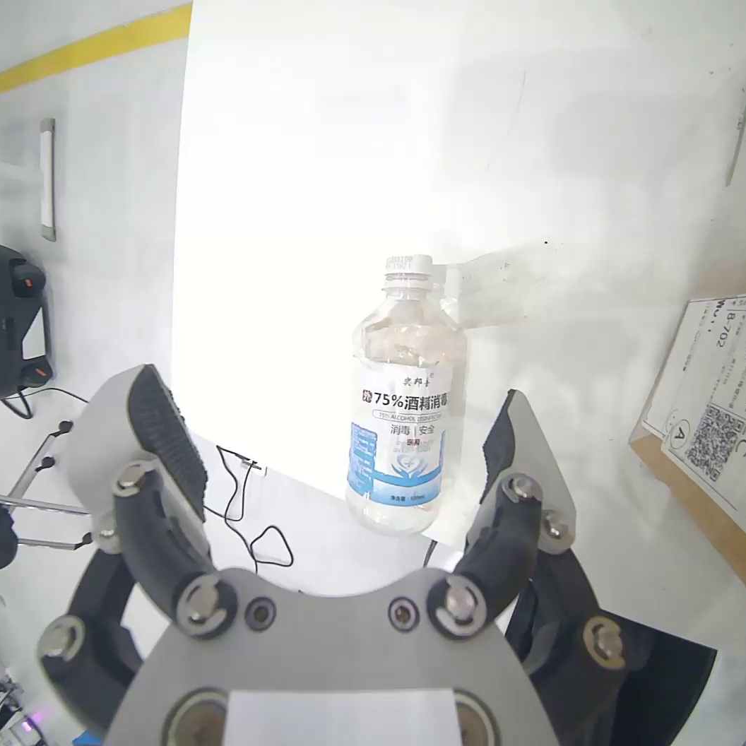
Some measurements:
- How long is the bottle at pixel 407,350 in actual size (m)? Reply in plain English.
- Roughly 0.172 meters.
- If you measured the label at pixel 400,405 with a tape, what would you get along its longest side (m)? Reply in plain English.
- It's about 0.089 meters long.
- How wide must the gripper open to fit around the label at pixel 400,405 (m)? Reply in plain English.
- 0.059 meters wide.
- Could you tell me whether the bottle at pixel 407,350 would fit into a gap 0.031 meters wide? Reply YES or NO.
- NO.
- Tell me the distance from the viewpoint to the bottle at pixel 407,350. (Unit: m) Reply in plain English.
- Its depth is about 0.196 meters.
